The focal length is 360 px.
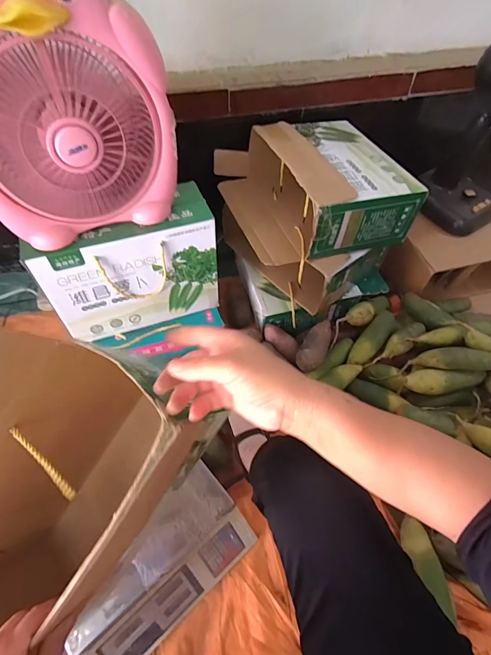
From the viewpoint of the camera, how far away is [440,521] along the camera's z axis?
0.948 feet

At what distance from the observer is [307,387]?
0.29 meters

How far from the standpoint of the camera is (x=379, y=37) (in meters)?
0.91

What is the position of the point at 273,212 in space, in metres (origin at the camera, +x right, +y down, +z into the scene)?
(0.072, -0.296, 0.916)

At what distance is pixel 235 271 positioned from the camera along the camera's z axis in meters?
1.18

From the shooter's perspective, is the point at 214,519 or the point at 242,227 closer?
the point at 214,519

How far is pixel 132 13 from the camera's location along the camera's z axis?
498 mm

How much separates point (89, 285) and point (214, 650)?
0.71 m

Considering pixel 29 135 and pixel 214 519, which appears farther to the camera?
pixel 214 519

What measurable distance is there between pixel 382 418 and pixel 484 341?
0.73 meters

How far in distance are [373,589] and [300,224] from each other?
0.72 m

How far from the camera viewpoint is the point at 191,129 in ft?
3.79

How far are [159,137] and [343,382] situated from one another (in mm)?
668

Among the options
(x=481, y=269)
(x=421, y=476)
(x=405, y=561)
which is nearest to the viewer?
(x=421, y=476)

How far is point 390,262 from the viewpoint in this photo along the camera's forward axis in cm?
108.3

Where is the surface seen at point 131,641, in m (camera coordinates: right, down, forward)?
(-0.194, 0.535, 0.607)

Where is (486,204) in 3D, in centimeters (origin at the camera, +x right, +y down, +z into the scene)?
(70.6, -35.8, 104.2)

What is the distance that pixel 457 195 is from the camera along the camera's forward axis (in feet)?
3.52

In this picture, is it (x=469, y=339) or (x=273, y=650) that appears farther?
(x=469, y=339)

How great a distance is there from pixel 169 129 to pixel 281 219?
368 mm

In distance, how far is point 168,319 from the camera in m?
0.88

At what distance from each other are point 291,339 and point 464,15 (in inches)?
38.40

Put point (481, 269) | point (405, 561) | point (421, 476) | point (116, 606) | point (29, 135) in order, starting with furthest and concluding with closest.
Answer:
point (481, 269) > point (116, 606) > point (29, 135) > point (405, 561) > point (421, 476)
